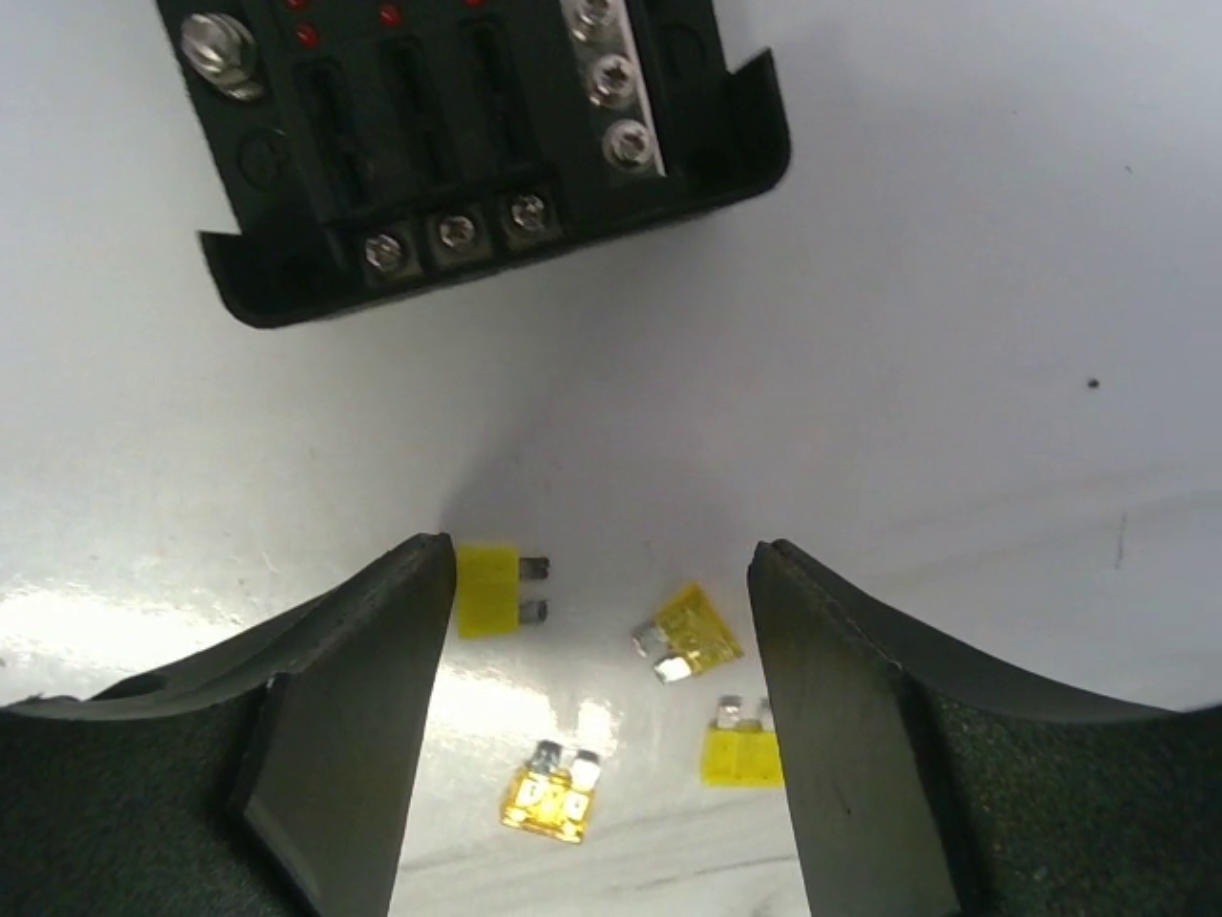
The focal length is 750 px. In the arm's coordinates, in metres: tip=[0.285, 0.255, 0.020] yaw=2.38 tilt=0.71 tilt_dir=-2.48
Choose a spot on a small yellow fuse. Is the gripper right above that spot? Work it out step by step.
Small yellow fuse: at (739, 746)
Spot straight below the gripper: (585, 545)
Offset right in the picture ≈ 0.034 m
Offset up in the picture ≈ -0.049 m
Picture right, in the arm's axes = (cos(yaw), sin(yaw)) = (cos(2.38), sin(2.38)) = (-0.724, 0.690)
Picture up, in the arm's axes = (-sin(yaw), cos(yaw)) = (-0.690, -0.724)
Move = offset right · picture right + offset up · picture up = 0.034 · (-0.724, 0.690) + (-0.049) · (-0.690, -0.724) = (0.009, 0.059) m
Target = tip + move = (0.285, 0.255) + (0.009, 0.059) = (0.294, 0.314) m
Distance to move = √(0.009² + 0.059²) = 0.060 m
Lined up (within 0.02 m)? 0.060 ≥ 0.02, so no
